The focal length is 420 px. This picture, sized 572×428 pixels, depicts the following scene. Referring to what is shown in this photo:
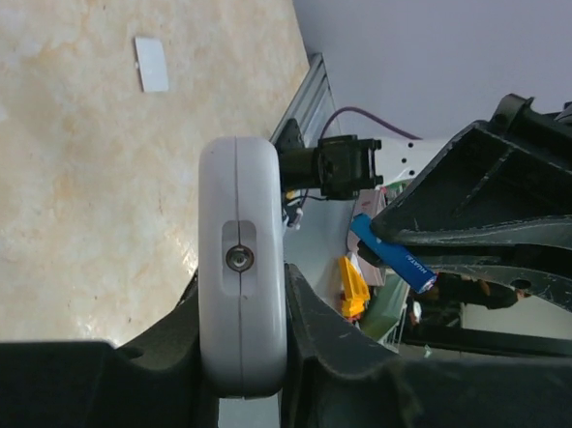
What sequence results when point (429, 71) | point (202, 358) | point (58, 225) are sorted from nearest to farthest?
point (202, 358)
point (58, 225)
point (429, 71)

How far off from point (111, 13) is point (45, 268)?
22.1cm

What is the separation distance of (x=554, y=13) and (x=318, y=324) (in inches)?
30.92

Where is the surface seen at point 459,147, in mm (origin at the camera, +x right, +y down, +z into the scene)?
(85, -33, 213)

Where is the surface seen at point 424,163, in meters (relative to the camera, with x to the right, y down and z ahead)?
(0.179, -0.065, 0.559)

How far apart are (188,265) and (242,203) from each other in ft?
1.264

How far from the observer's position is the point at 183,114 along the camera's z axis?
0.440 m

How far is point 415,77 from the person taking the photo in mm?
811

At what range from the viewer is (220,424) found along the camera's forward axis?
0.489 metres

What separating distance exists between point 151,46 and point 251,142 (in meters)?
0.359

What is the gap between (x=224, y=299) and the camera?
0.075 m

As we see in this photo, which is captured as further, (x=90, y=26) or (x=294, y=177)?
(x=294, y=177)

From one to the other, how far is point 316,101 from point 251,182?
2.489 feet

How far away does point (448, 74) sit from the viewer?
788mm

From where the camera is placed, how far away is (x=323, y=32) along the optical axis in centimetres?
80.2

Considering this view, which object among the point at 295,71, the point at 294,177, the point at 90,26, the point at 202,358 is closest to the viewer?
the point at 202,358

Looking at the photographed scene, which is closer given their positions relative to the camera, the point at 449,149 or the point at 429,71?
the point at 449,149

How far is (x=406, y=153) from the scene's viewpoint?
0.558 metres

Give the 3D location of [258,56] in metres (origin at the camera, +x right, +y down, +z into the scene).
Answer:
(-0.040, -0.226, 0.600)

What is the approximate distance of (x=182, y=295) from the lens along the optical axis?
1.434ft

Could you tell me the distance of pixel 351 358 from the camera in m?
0.071

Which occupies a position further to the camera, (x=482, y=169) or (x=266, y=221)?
(x=482, y=169)

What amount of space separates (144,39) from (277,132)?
0.966 ft
